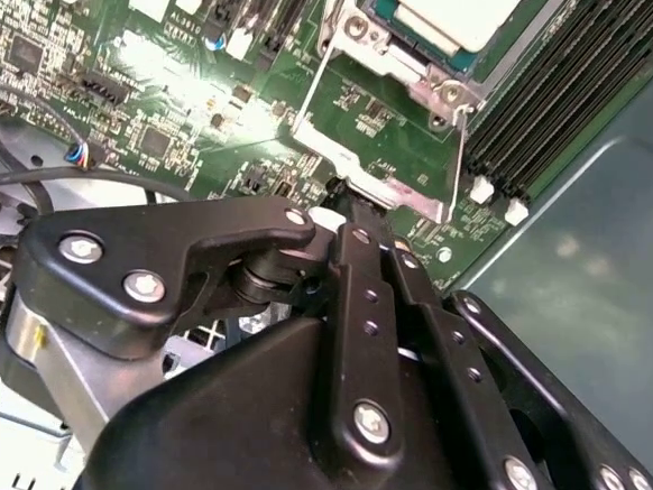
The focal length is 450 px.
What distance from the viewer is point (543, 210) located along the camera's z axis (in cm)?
20.7

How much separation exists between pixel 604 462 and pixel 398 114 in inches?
5.72

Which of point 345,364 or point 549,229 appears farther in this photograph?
point 549,229

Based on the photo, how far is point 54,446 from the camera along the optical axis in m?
0.182

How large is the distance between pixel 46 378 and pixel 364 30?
0.501ft

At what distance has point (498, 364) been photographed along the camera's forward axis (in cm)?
11.2

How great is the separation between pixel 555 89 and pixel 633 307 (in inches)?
3.63

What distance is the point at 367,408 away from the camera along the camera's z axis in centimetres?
6.7

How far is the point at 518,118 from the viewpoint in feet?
0.617

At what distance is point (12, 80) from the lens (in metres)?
0.183

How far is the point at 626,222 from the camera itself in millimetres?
166

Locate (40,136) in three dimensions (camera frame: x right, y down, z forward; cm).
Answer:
(-13.6, -5.2, 20.7)

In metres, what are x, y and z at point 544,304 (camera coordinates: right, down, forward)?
(0.090, 0.024, 0.183)

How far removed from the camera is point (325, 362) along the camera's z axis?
7.8 centimetres

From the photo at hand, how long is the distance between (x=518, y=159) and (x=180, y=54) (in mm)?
152

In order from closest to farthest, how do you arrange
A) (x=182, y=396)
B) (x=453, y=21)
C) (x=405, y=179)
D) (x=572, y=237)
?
(x=182, y=396), (x=453, y=21), (x=572, y=237), (x=405, y=179)

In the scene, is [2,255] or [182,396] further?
[2,255]

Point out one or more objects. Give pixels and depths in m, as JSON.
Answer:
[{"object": "cpu", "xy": [459, 1], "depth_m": 0.160}]
